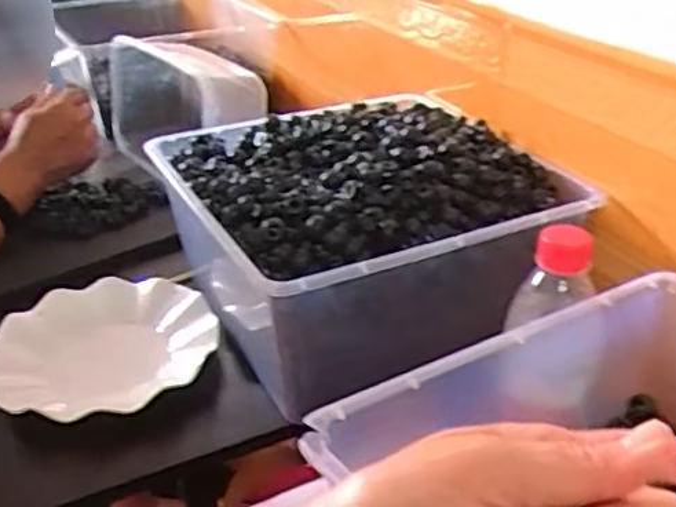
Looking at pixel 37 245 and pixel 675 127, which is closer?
pixel 675 127

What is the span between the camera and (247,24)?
1.07 m

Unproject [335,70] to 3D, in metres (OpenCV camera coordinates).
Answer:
(-0.004, -0.277, 1.169)

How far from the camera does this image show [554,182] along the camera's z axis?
2.059 feet

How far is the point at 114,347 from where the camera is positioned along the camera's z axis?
0.66 m

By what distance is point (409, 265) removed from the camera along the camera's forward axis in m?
0.52

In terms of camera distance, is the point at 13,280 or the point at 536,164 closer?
the point at 536,164

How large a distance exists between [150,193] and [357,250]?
1.270 feet

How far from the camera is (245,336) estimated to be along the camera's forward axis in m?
0.64

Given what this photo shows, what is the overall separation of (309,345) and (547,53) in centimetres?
29.9

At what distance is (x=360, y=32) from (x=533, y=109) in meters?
0.47

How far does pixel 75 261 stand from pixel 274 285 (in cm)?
34.8

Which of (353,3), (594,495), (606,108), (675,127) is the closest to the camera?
(594,495)

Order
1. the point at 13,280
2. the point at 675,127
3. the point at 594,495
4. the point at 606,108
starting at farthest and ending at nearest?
the point at 13,280, the point at 606,108, the point at 675,127, the point at 594,495

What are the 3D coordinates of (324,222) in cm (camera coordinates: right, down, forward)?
(-1.0, -2.2, 55.1)

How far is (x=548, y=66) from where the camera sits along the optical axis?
0.62 metres

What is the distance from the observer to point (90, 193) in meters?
0.85

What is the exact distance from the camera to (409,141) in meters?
0.63

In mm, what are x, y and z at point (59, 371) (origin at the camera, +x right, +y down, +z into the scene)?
(-224, 95, 626)

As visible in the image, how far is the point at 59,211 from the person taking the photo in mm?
824

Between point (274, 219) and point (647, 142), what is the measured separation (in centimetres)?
28.0

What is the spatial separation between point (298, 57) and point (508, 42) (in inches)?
21.88

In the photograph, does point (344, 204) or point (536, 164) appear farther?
point (536, 164)
